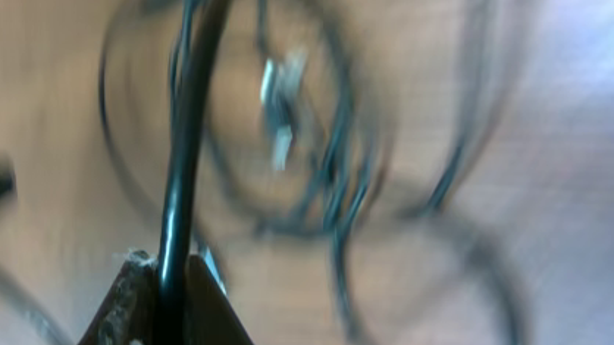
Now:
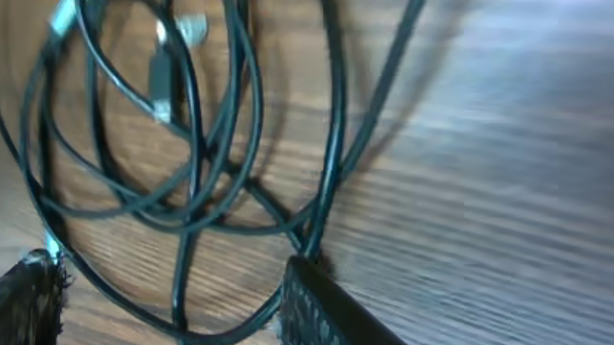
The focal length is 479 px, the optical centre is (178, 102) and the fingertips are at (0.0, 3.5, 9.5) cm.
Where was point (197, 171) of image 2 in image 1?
[328, 180]
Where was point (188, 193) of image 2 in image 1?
[325, 201]
